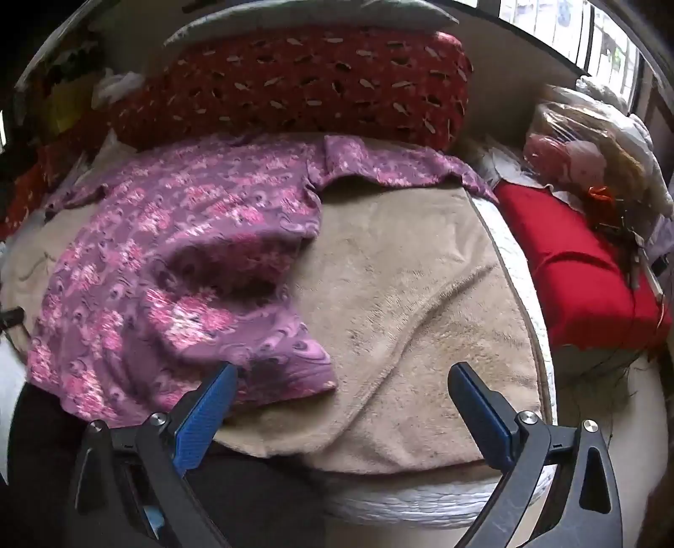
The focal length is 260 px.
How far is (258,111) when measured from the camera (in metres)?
0.51

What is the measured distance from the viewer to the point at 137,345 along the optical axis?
0.17 m

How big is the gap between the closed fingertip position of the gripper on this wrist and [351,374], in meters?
0.07

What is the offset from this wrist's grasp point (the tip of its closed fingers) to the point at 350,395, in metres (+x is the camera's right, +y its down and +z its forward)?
(0.007, 0.045, 0.056)

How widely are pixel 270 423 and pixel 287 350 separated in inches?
2.46

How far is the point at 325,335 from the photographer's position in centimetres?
21.4

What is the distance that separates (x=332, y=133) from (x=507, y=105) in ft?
2.15

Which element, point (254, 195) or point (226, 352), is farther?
point (254, 195)

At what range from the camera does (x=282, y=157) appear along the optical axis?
15.78 inches

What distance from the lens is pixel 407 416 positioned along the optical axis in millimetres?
181

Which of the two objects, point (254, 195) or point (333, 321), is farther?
point (254, 195)

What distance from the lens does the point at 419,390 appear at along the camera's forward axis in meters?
0.19

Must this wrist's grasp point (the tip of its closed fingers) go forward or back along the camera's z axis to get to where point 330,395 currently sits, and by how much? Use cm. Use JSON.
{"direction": "forward", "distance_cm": 5.6}

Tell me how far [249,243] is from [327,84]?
19.45 inches

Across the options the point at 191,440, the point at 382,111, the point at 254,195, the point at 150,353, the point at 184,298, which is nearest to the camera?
the point at 191,440

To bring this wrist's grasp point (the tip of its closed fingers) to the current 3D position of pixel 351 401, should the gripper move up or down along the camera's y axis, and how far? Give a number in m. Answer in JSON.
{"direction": "down", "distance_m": 0.049}

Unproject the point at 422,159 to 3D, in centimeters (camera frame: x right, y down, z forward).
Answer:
(15.0, -23.2, 41.1)

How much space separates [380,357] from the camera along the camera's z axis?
0.664 feet

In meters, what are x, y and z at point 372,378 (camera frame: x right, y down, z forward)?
(0.025, 0.070, 0.192)

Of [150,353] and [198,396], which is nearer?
[198,396]

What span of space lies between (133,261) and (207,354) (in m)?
0.17

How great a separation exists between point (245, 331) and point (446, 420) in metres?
0.18

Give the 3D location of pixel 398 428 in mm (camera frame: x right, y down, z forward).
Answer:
(46, 109, 177)

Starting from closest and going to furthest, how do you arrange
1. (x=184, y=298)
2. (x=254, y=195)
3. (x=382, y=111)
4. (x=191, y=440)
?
1. (x=191, y=440)
2. (x=184, y=298)
3. (x=254, y=195)
4. (x=382, y=111)

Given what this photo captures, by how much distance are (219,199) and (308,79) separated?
39.4 centimetres

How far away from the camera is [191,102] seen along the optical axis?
471 millimetres

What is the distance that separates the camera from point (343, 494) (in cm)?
18.4
